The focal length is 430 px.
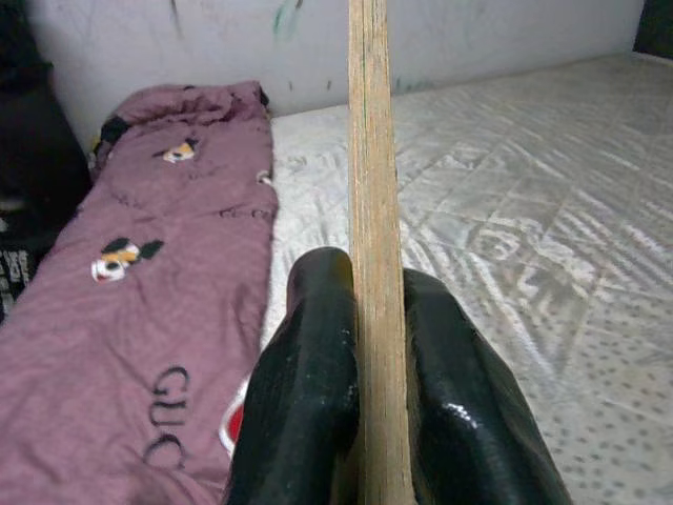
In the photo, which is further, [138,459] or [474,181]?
[474,181]

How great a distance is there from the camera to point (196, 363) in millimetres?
534

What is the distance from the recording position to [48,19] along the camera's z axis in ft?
3.77

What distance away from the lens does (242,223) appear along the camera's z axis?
803 millimetres

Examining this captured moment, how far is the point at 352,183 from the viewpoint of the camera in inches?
3.86

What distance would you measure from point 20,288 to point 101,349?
648 mm

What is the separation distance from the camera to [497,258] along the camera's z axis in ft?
2.16

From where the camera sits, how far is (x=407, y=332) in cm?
7.7

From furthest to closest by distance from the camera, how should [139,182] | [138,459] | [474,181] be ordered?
1. [139,182]
2. [474,181]
3. [138,459]

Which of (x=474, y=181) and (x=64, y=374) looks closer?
(x=64, y=374)

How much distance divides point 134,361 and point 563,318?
0.56 metres

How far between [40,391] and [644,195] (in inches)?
38.50

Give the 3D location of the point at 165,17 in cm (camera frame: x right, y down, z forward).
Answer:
(-47.0, -64.7, 118.9)

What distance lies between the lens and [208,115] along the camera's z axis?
124.7 cm

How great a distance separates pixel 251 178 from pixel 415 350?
2.993ft

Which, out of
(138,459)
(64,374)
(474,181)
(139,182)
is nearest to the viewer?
(138,459)

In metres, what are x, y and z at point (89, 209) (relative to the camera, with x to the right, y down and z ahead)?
(-0.535, -0.088, 0.934)

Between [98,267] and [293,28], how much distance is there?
2.940 ft

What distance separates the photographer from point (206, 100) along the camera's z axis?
4.065 ft

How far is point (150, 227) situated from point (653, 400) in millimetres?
822

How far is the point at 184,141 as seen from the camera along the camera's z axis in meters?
1.17

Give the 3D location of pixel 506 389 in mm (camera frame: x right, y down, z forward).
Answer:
(25, 21, 63)

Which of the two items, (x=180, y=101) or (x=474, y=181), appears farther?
(x=180, y=101)
